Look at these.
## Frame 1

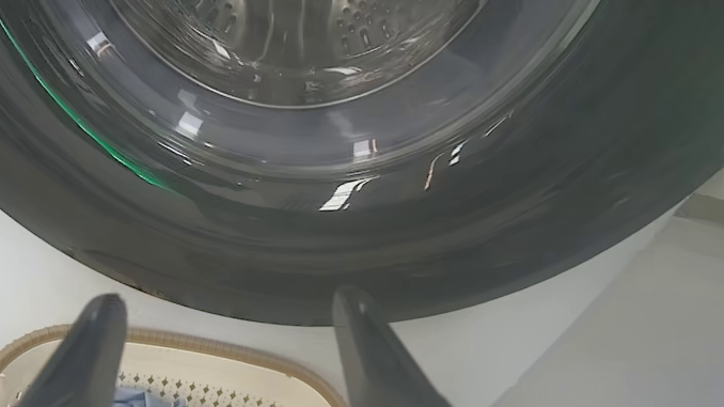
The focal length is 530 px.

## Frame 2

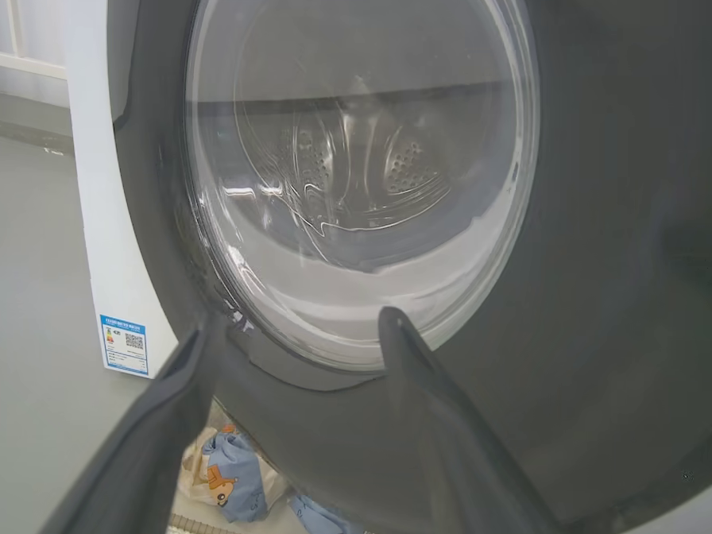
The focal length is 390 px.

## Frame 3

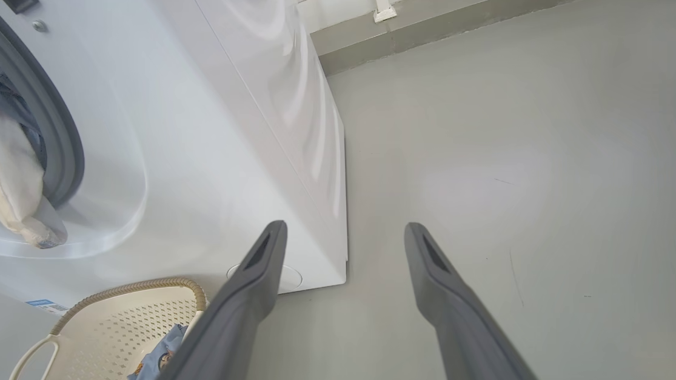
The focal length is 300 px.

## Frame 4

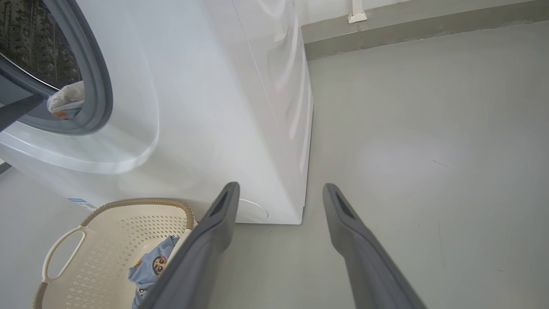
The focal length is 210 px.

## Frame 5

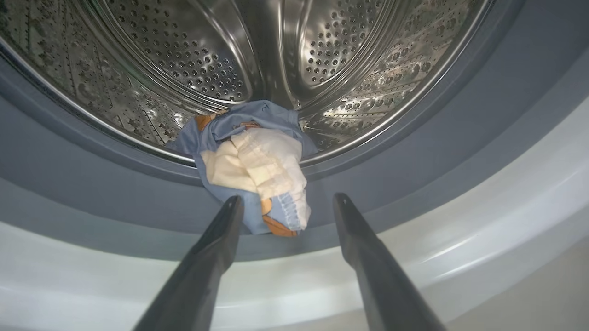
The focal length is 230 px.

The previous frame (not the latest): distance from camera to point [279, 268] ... 377 mm.
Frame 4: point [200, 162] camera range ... 296 mm.
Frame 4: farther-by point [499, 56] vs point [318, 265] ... 211 mm.
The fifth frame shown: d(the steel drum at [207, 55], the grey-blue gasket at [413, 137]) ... 373 mm.
